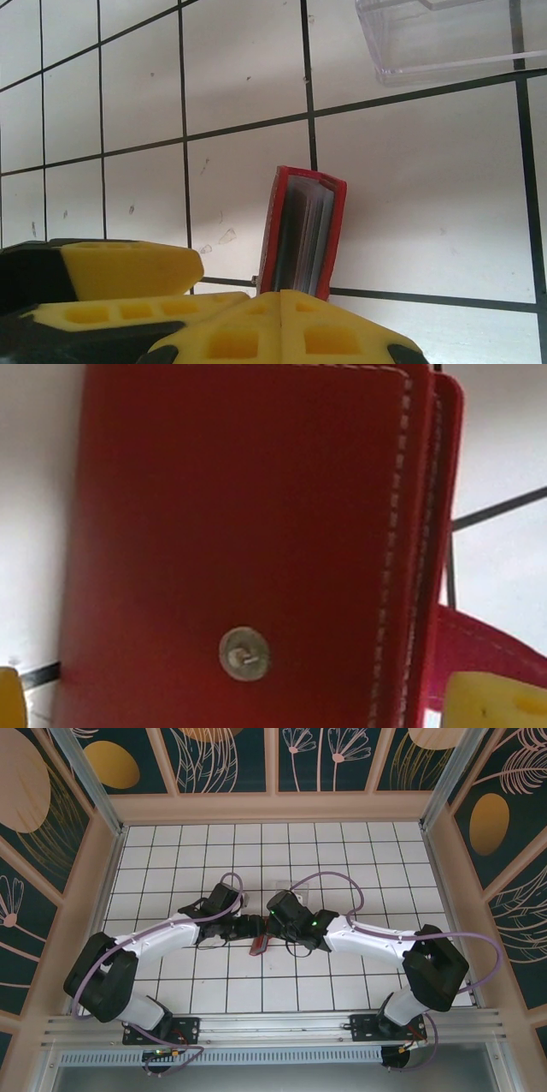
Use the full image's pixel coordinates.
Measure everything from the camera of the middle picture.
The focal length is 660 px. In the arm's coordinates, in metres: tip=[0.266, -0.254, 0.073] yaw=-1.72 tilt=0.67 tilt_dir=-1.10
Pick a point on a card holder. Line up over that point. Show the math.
Card holder: at (236, 625)
Going straight down, the gripper lands at: (120, 622)
Gap right in the picture ~ 0.013 m
Gap up in the picture ~ 0.004 m
Picture right, in the arm's axes = (cos(yaw), sin(yaw)) = (cos(-1.72), sin(-1.72)) = (-0.149, -0.989)
Picture up, in the arm's axes = (-sin(yaw), cos(yaw)) = (0.989, -0.149)
Move = gap right * picture right + gap up * picture up = 0.013 * (-0.149, -0.989) + 0.004 * (0.989, -0.149) = (0.002, -0.013) m
Target = tip + move = (0.266, -0.254) + (0.002, -0.013) = (0.268, -0.267) m
Length of the move = sqrt(0.002**2 + (-0.013)**2) = 0.013 m
Lined up before moving (within 0.02 m)? 0.013 < 0.02, so yes
